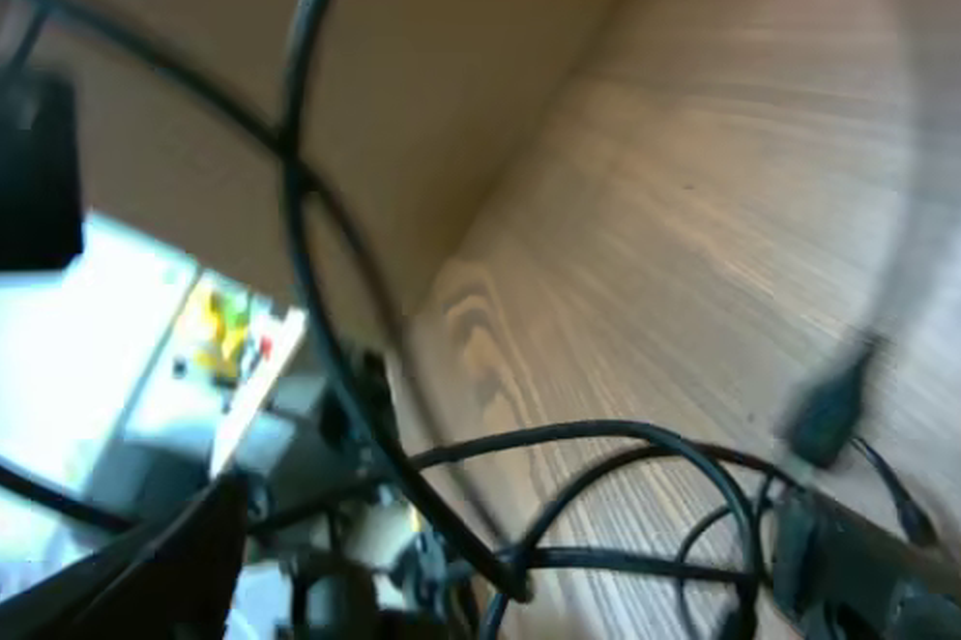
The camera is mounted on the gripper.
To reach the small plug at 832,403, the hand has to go right.
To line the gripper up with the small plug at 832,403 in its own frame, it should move 7in to the right and 5in down.
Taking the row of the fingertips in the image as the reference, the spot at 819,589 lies below it.
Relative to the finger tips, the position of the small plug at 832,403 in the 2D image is higher.
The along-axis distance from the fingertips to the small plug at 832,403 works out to 9in.
